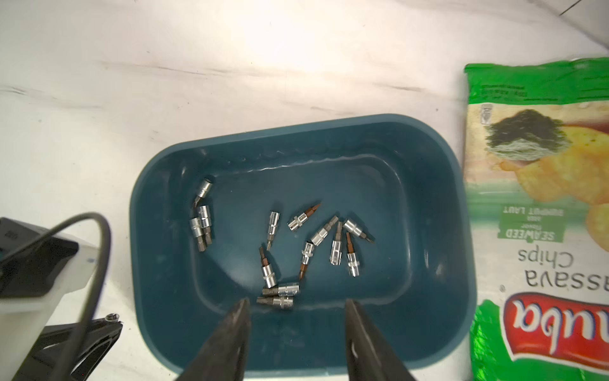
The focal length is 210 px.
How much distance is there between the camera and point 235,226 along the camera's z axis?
0.219 metres

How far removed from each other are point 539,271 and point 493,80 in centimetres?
16.0

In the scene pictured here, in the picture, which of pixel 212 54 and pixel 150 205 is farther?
pixel 212 54

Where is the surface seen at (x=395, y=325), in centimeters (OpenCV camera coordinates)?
(8.3, 10.7, 18.1)

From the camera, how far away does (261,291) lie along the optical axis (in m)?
0.215

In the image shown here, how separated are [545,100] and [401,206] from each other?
0.147 metres

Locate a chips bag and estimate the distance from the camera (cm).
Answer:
[543, 165], 18.3 cm

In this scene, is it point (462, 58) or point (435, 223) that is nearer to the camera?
point (435, 223)

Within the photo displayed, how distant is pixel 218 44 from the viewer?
0.755 ft

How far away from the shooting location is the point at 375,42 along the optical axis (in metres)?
0.215

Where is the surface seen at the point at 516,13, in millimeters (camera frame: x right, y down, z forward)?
(210, -158, 204)

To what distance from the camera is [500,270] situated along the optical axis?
0.610 feet

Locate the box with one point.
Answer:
[428,198]

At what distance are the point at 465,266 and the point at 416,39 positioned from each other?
0.654 ft

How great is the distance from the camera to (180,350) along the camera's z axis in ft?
0.571

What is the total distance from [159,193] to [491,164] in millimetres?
298

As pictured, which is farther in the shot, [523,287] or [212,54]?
[212,54]

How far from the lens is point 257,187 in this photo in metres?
0.219

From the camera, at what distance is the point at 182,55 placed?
233mm
